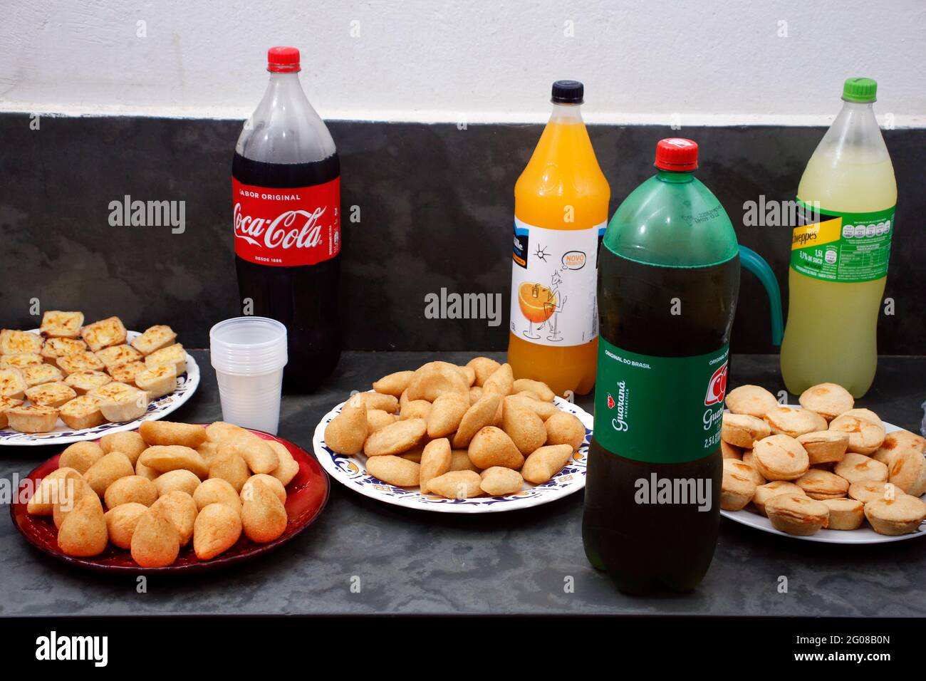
1. The orange juice bottle located at [558, 253] — depth, in meters? Reply in plain English.
The distance from the camera to the orange juice bottle located at [558, 253] comes out to 1.58 meters.
2. Depth reading at the red oval plate located at [121, 561], in meters? Reply in plain English.
In camera coordinates, the red oval plate located at [121, 561] has a depth of 1.35 meters.
3. What's the z-distance of the coca-cola bottle located at [290, 222] from the camera, in meters? Reply in plain English.
The camera depth at the coca-cola bottle located at [290, 222] is 1.59 meters.
4. Estimate the distance from the camera to the surface at [209, 533]. In meters, please. Reply in plain English.
The image puts the surface at [209, 533] at a depth of 1.36 meters.
